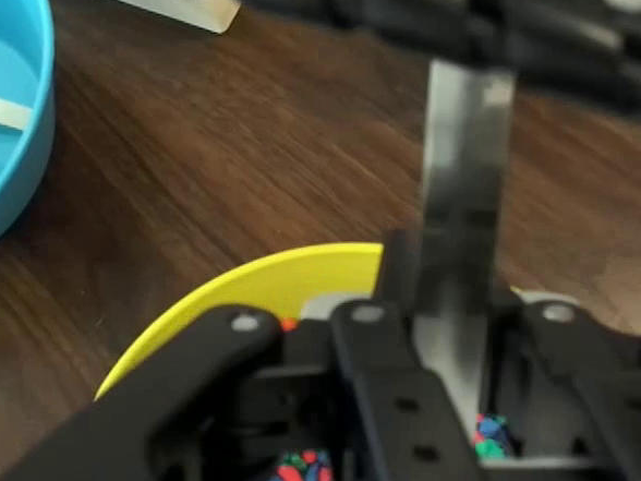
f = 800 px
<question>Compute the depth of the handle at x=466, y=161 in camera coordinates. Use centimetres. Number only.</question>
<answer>13.2</answer>
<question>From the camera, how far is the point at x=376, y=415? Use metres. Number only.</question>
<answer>0.098</answer>
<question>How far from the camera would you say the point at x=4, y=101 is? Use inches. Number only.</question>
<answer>13.5</answer>
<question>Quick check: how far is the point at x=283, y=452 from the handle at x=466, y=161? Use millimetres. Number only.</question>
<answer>55</answer>
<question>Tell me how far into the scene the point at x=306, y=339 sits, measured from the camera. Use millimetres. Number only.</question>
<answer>126</answer>
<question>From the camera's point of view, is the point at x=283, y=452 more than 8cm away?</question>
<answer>yep</answer>
